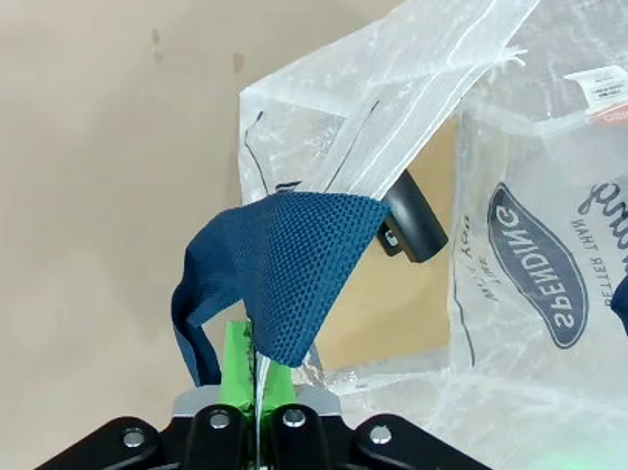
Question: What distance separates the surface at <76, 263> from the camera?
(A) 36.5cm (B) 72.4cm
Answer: (A) 36.5cm

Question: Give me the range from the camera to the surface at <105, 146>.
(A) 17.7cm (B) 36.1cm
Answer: (B) 36.1cm

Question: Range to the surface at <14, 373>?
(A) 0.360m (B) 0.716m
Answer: (A) 0.360m

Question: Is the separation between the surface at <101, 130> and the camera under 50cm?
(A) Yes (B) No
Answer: (A) Yes

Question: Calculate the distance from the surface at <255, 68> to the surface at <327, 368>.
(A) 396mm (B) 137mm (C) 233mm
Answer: (C) 233mm

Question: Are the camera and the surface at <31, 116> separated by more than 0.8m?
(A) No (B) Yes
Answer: (A) No

